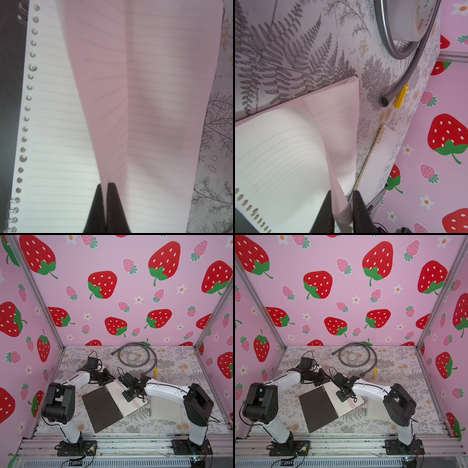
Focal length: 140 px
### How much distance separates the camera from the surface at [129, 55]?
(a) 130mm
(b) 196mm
a

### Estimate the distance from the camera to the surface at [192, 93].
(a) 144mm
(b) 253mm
a

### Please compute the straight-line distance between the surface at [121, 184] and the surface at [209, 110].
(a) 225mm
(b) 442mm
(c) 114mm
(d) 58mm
c

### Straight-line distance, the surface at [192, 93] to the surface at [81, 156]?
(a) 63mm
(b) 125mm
b

